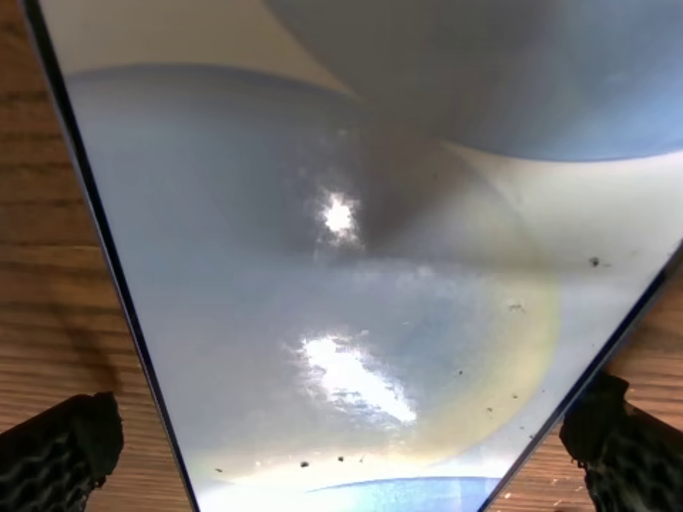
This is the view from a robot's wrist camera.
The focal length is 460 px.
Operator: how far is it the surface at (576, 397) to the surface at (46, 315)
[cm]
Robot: 10.2 centimeters.
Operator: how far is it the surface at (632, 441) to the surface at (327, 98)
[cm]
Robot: 7.2 centimeters.
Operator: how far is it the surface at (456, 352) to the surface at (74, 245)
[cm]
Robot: 6.5 centimeters.
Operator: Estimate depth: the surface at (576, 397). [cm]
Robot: 9.1 centimeters.
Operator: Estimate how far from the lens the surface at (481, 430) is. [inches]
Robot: 3.9 inches.
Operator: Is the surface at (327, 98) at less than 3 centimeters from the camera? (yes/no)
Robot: No.
